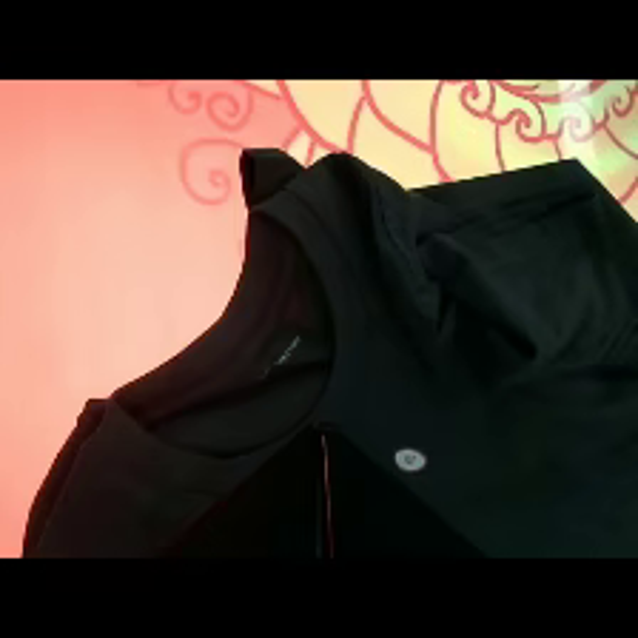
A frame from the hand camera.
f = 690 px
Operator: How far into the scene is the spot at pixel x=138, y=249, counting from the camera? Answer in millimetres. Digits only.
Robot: 376
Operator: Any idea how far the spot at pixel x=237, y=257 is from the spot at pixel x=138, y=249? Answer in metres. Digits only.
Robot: 0.056
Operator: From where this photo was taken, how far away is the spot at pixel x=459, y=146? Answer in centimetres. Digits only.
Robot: 44.6
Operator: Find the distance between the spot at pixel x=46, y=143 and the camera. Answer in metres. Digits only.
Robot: 0.364
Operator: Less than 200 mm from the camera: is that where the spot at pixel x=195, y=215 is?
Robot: No.
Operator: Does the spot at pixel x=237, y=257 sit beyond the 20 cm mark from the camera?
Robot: Yes.
